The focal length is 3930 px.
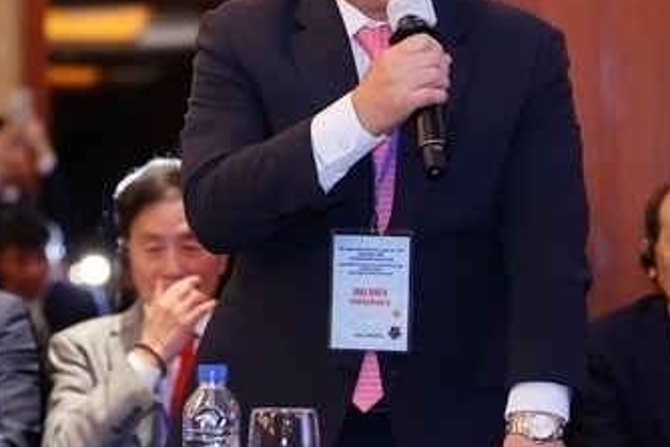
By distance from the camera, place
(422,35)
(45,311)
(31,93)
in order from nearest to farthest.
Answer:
1. (422,35)
2. (45,311)
3. (31,93)

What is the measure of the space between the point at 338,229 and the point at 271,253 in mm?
115

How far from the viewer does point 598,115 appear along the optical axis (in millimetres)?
8605

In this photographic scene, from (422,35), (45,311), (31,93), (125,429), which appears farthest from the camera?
(31,93)

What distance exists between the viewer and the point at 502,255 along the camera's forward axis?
525 cm

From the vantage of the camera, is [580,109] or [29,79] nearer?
[580,109]

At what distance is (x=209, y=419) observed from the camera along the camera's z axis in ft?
15.4

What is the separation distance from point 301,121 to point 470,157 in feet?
0.75

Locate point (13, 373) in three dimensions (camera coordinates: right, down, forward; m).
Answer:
(-0.66, 0.31, 8.04)

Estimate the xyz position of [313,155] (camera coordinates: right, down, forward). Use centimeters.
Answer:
(-3, -8, 486)

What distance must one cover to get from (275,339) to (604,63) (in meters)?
3.49

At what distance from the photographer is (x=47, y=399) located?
8422mm

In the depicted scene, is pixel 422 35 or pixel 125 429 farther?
pixel 125 429

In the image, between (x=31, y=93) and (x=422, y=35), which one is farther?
(x=31, y=93)

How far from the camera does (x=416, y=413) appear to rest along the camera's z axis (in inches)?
201

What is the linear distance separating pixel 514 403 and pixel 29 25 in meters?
15.4

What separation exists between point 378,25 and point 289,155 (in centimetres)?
51

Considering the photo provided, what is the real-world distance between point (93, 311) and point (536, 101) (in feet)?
22.1

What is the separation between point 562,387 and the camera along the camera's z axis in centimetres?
498

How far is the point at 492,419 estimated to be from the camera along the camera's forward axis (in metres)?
5.19

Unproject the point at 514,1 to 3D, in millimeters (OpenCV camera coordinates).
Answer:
(391, -485, 8550)

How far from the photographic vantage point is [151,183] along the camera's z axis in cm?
826

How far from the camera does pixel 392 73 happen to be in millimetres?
4706
